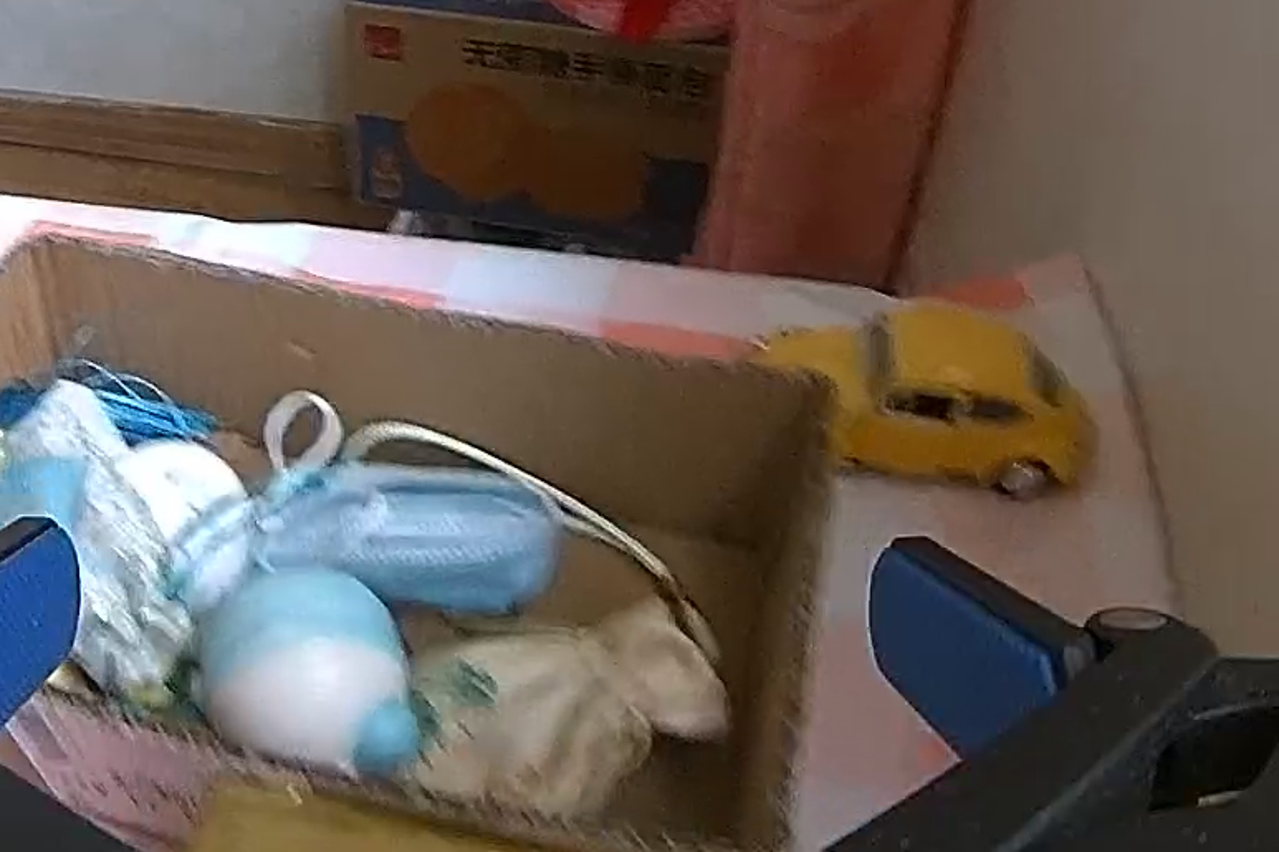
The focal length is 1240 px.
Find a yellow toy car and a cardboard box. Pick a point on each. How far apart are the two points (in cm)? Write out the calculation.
Yellow toy car: pixel (938, 391), depth: about 34.6 cm
Cardboard box: pixel (708, 459), depth: about 31.9 cm
Difference across the image: about 7.6 cm
Depth difference = 34.6 - 31.9 = 2.7 cm
Straight-line distance = sqrt(difference across the image^2 + depth difference^2) = sqrt(7.6^2 + 2.7^2) = 8.1 cm
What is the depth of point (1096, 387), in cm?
39.9
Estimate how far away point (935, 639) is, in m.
0.114
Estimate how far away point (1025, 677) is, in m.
0.094
